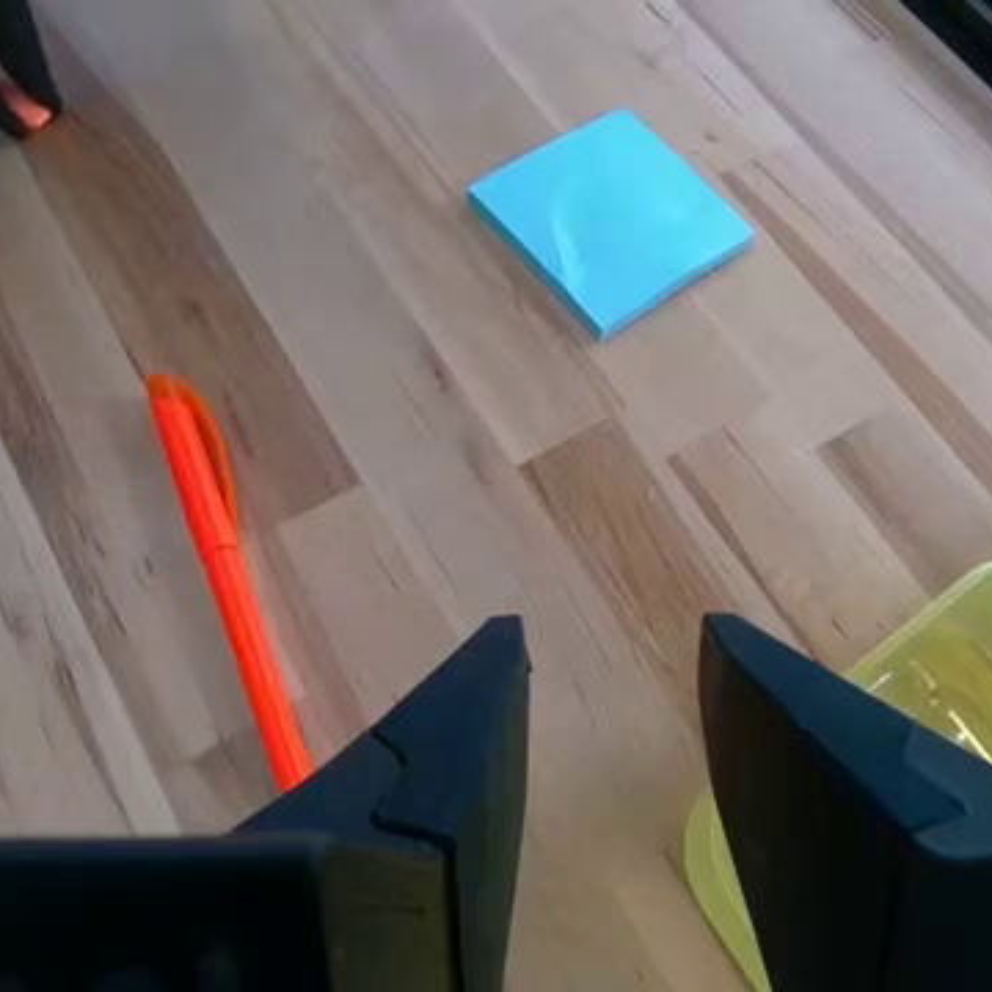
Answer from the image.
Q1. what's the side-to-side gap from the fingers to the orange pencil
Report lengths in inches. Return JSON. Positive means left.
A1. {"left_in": 5}

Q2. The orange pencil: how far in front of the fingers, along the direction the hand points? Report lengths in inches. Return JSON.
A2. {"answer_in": 6}

